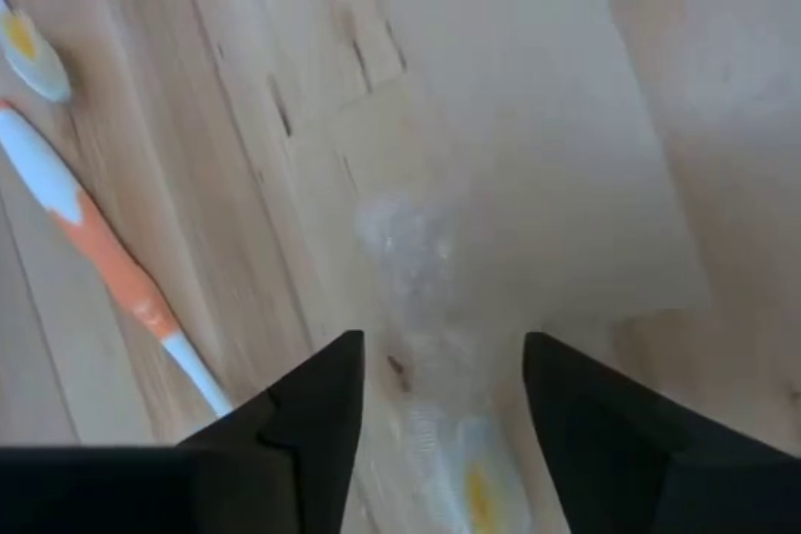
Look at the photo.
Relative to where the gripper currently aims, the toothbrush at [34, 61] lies 131 mm left and 64 mm up.
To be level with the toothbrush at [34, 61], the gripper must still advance 75 mm.
